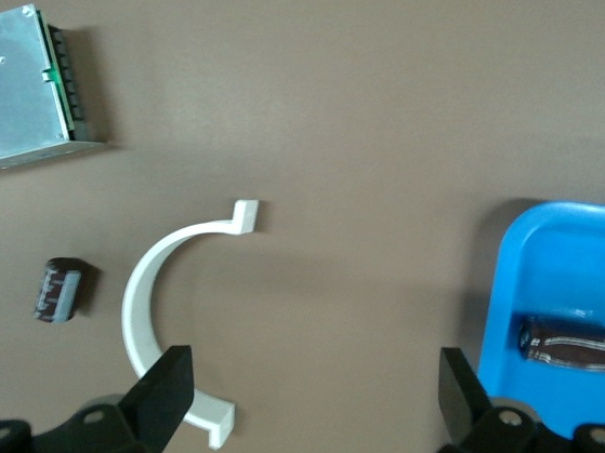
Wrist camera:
Prompt: Would going 8cm forward take the gripper's fingertips beyond the white curved strip? True or false?
Response: False.

Prompt: Is the capacitor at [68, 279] within 12cm of the gripper's fingertips, taking the shortest straight path? True or false?
Response: False.

Prompt: Moving the white curved strip toward the capacitor: is that a move to the left or to the right in this view?
Response: left

